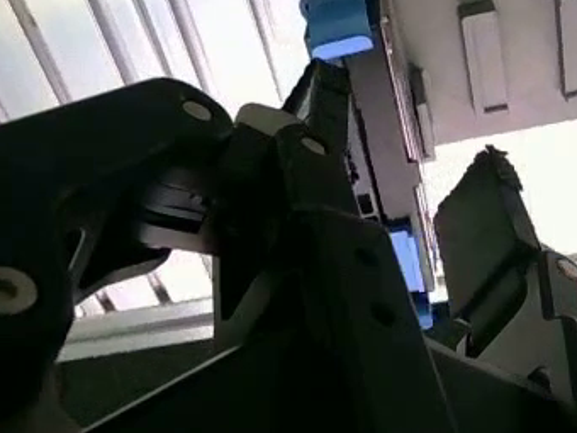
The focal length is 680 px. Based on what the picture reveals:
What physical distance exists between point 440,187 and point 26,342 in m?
0.349

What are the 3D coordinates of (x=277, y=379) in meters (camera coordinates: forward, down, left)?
(0.077, 0.018, 0.001)

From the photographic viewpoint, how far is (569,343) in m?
0.091

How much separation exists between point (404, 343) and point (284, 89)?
30.1 cm

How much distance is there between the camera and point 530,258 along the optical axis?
12.0 centimetres

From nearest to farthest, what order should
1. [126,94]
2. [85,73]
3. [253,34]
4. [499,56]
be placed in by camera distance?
1. [126,94]
2. [499,56]
3. [253,34]
4. [85,73]

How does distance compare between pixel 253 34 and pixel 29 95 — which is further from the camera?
pixel 29 95

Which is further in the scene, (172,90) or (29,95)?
(29,95)

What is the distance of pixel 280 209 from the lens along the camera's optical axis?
3.92 inches

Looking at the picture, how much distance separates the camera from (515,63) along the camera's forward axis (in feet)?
1.089

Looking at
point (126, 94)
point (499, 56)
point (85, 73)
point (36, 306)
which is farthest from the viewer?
point (85, 73)

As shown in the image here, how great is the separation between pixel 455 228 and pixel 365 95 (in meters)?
0.063

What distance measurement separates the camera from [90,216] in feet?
0.296

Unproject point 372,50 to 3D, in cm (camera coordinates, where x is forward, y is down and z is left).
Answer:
(18.4, -4.6, -2.3)

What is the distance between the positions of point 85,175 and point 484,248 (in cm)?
7.7

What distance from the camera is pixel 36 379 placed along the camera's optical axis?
0.224 ft

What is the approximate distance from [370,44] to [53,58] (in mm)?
247

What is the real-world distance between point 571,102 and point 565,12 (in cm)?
5.4

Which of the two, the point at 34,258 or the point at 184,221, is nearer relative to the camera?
the point at 34,258

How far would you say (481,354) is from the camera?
4.62 inches

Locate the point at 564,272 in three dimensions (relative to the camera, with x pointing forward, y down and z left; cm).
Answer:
(11.4, 1.0, -4.8)

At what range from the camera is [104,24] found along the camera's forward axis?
35.6 cm

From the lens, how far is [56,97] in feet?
1.261
